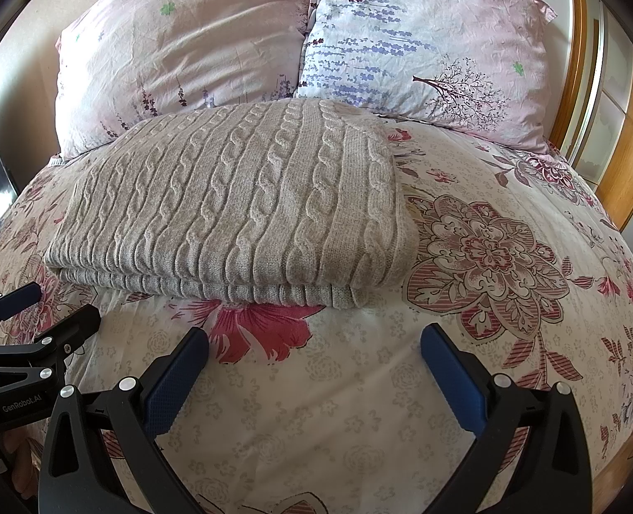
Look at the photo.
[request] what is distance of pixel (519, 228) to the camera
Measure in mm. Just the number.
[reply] 160
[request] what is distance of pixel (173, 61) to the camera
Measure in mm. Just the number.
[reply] 227
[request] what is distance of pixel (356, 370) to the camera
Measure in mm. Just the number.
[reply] 99
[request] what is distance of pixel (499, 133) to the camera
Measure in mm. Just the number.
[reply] 253
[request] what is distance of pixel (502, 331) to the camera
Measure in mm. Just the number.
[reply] 106
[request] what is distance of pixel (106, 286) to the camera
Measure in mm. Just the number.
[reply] 121
